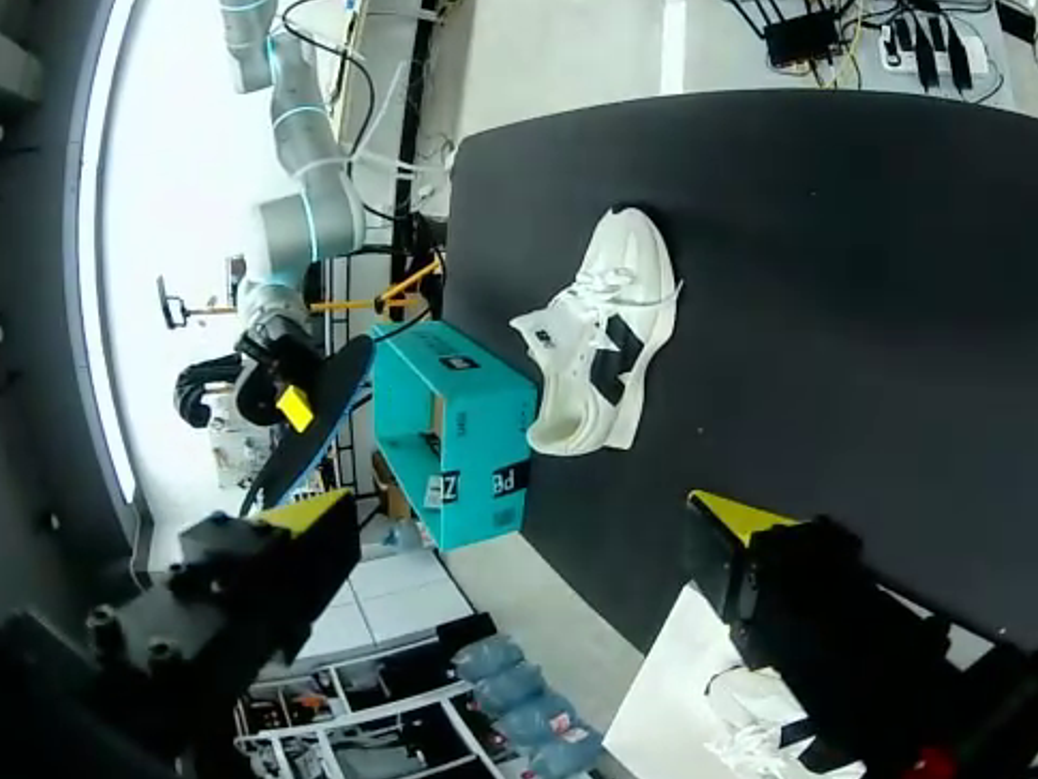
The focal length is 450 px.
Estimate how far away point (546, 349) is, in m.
0.422
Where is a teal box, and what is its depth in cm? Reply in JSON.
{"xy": [461, 484], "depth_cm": 66.1}
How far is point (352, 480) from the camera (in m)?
3.640
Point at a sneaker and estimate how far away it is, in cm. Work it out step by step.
Position in the image: (600, 330)
Edge pixels: (546, 452), (634, 211)
Apparent span = sqrt((634 - 546)^2 + (452 - 211)^2) = 257 px
True span: about 27.7 cm
Depth = focal length * true span / apparent span = 450 * 27.7 / 257 = 48.5 cm
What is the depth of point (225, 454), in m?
3.087
